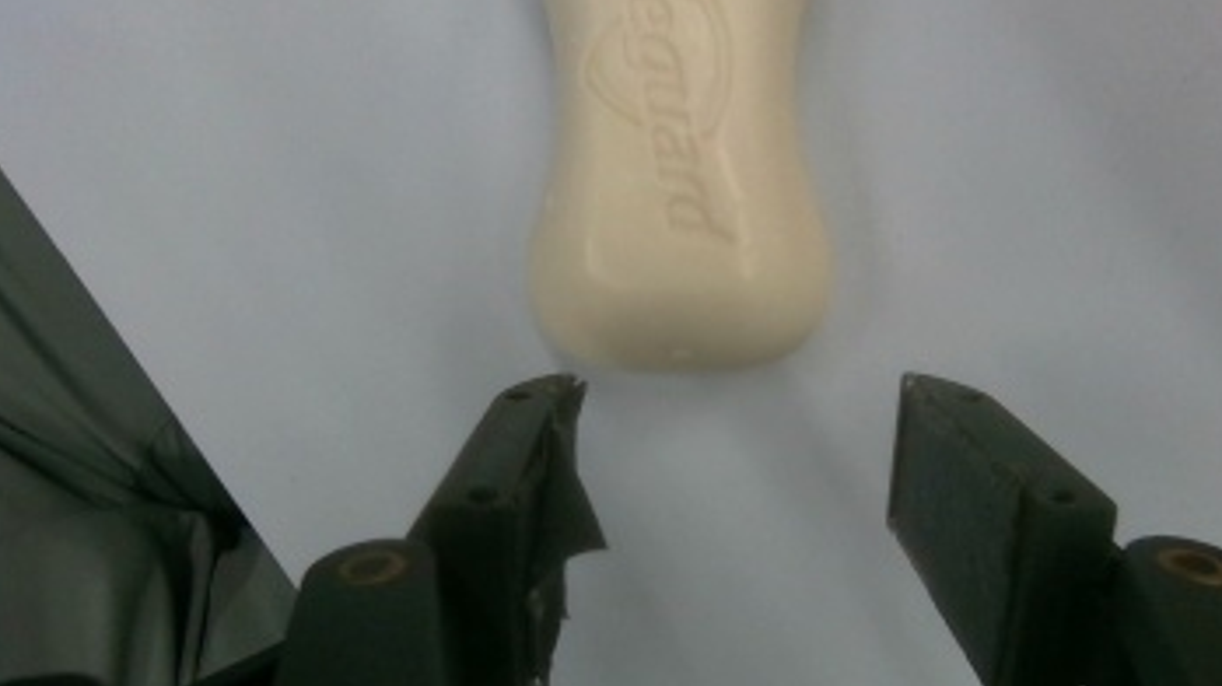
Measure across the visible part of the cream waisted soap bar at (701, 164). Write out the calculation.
Actual span ≈ 4.1 cm
Edge pixels: (554, 164), (803, 164)
Span in the image = 803 − 554 = 249 px
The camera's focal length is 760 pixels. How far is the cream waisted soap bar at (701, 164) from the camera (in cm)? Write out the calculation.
Depth = focal length × actual span ÷ span in the image = 760 × 4.1 ÷ 249 = 12.5 cm
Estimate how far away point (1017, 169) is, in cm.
14.1
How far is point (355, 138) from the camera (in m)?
0.151
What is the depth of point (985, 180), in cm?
14.1
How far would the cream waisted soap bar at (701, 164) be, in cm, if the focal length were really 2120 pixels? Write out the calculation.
Depth = focal length × actual span ÷ span in the image = 2120 × 4.1 ÷ 249 = 34.9 cm
